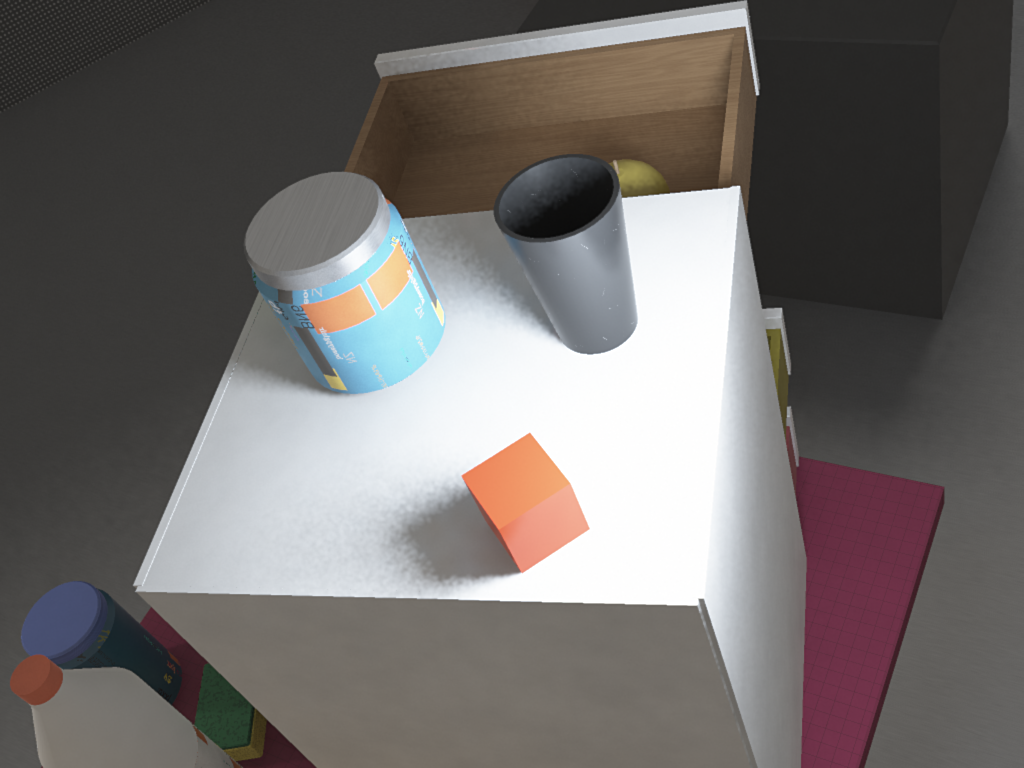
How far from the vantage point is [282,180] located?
312.8 centimetres

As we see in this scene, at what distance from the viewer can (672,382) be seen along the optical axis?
62.4cm

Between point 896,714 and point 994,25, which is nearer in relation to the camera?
point 896,714

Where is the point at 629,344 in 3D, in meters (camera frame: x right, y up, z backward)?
(0.066, 0.022, -0.650)

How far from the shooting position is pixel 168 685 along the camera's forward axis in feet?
3.620

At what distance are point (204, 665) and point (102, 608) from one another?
122 millimetres

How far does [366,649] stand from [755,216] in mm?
1717

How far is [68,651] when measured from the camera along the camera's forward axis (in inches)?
39.48

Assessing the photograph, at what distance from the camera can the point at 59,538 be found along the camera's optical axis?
2.494 m

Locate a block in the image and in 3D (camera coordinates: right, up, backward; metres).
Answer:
(527, 502), at (0.007, -0.056, -0.548)

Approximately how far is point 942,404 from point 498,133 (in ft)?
4.571

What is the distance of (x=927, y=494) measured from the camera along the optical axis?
1.034 meters

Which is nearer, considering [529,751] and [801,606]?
[529,751]

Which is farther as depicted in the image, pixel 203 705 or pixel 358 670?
pixel 203 705

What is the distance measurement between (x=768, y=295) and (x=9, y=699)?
170.8 centimetres

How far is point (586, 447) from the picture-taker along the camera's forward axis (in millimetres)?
612

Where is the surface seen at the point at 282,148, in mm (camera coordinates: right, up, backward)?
(-643, 659, -3230)

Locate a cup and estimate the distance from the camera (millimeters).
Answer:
[578, 260], 587 millimeters

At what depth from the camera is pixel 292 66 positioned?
350.4 cm
